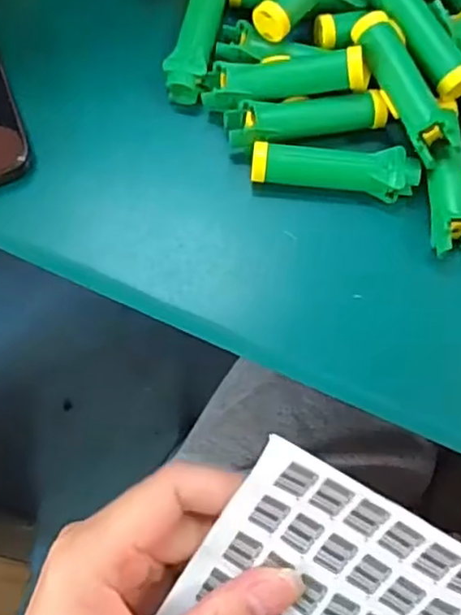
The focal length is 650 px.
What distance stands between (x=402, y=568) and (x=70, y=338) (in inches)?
35.08

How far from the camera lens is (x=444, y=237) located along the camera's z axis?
306 mm

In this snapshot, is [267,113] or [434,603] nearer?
[434,603]

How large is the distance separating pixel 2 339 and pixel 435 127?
901 mm

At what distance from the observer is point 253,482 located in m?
0.220

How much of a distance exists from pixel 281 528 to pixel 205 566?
0.113 ft

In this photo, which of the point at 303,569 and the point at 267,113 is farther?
the point at 267,113

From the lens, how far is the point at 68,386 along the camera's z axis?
1.030 m

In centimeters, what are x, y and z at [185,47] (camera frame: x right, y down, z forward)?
(-2.3, -13.5, 33.6)

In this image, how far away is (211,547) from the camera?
23.5 cm

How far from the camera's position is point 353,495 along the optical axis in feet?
0.692

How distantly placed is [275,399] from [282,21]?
0.228 meters

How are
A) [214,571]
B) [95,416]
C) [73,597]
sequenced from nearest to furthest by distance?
[73,597]
[214,571]
[95,416]

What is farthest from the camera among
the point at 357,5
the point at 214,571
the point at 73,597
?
the point at 357,5

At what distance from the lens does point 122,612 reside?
0.224m

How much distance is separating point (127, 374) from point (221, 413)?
62.7cm

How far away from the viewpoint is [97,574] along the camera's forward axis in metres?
0.218

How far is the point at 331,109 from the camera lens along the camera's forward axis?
326 mm

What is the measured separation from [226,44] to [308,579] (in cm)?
25.5

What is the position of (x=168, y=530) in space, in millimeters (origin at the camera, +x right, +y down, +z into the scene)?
(-22, 79, 232)

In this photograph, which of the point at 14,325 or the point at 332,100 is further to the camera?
the point at 14,325

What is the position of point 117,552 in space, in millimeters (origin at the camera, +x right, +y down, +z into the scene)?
(-38, 82, 221)

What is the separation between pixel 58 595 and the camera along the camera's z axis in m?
0.219
